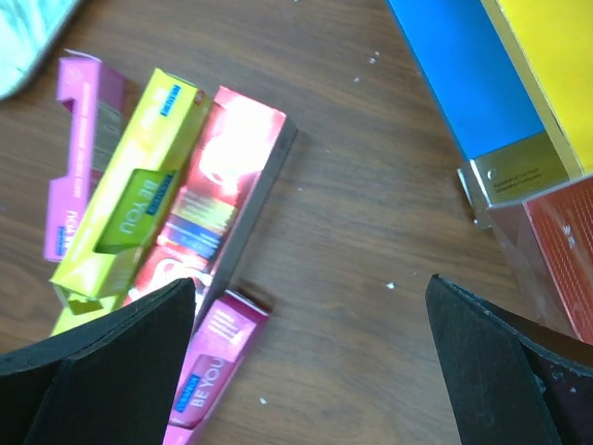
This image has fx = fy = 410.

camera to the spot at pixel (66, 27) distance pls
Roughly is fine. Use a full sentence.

The camera depth at the spot at pixel (66, 27) is 14 in.

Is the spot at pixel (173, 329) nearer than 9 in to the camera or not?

Yes.

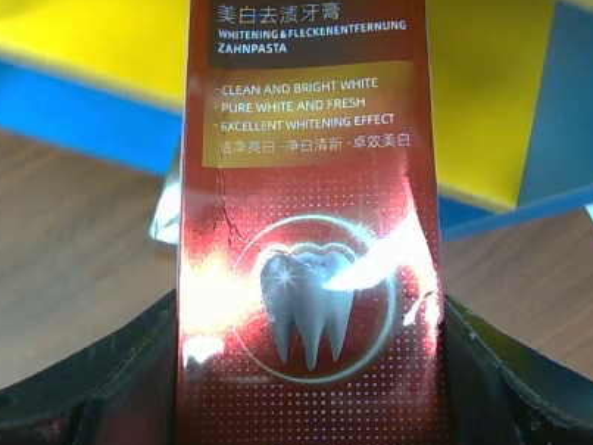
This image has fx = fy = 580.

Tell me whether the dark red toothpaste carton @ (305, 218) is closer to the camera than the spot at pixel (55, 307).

Yes.

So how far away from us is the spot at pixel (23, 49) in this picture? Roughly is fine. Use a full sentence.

The spot at pixel (23, 49) lies at roughly 8 in from the camera.

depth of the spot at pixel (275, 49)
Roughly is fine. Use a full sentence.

The distance from the camera to the spot at pixel (275, 49) is 5 in.

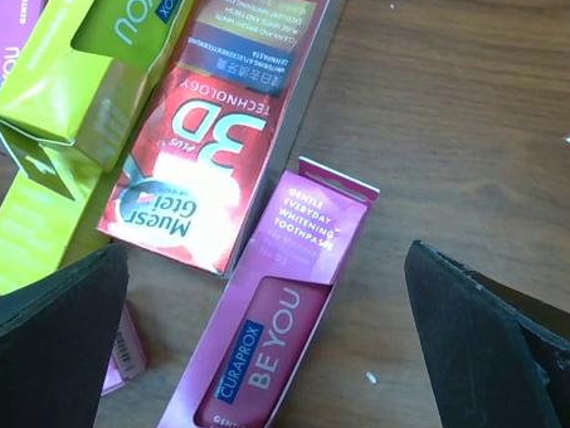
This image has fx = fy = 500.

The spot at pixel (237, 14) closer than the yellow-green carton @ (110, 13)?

No.

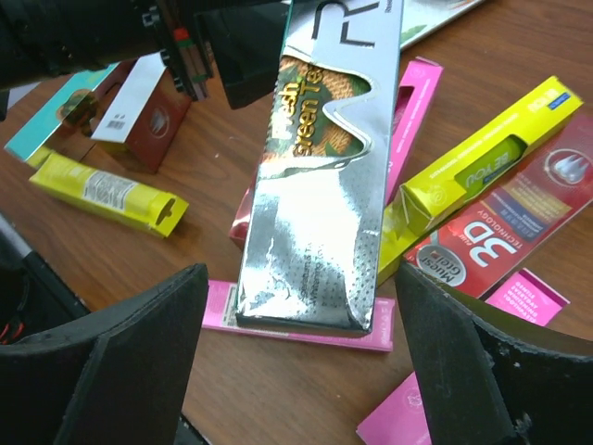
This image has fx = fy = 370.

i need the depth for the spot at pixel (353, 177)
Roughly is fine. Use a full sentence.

The range from the camera to the spot at pixel (353, 177) is 5 in.

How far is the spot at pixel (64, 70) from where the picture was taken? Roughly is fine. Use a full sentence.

The camera is separated from the spot at pixel (64, 70) by 7 in.

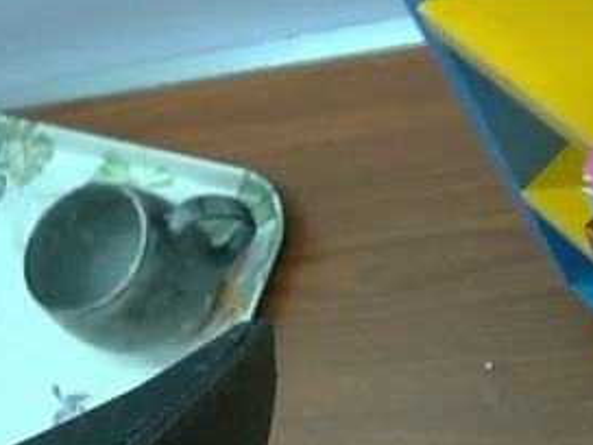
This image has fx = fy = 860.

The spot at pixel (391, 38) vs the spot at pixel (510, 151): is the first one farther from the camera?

Yes.

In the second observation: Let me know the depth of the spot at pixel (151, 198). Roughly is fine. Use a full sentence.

The camera depth at the spot at pixel (151, 198) is 13 in.

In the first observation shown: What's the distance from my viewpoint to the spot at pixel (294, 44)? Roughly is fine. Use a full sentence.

The spot at pixel (294, 44) lies at roughly 13 in from the camera.

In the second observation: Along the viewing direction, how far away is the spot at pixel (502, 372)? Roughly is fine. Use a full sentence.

The spot at pixel (502, 372) appears at a camera distance of 3 in.

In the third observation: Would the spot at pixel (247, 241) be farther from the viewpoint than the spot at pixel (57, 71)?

Yes.

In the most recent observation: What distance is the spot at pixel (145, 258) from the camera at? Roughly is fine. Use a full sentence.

In camera coordinates, the spot at pixel (145, 258) has a depth of 19 in.

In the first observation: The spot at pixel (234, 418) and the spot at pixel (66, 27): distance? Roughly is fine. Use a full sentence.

A straight line from the spot at pixel (234, 418) to the spot at pixel (66, 27) would be 14 in long.

